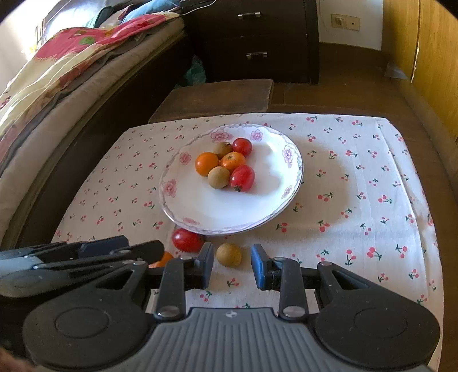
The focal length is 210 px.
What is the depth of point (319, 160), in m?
0.278
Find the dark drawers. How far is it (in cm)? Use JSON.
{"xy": [257, 37], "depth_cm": 70.5}
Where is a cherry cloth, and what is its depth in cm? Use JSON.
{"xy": [357, 182], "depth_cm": 24.2}
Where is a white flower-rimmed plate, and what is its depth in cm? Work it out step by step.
Position in the image: (177, 206)
Endpoints: (159, 198), (302, 160)
Span in the image = √((302 − 159)² + (198 − 160)²) = 148 px
Physical span ≈ 18.0 cm
Distance from the camera = focal length × physical span ÷ span in the image = 210 × 18.0 ÷ 148 = 25.5 cm
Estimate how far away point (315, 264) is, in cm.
20.1
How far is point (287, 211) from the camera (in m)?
0.244
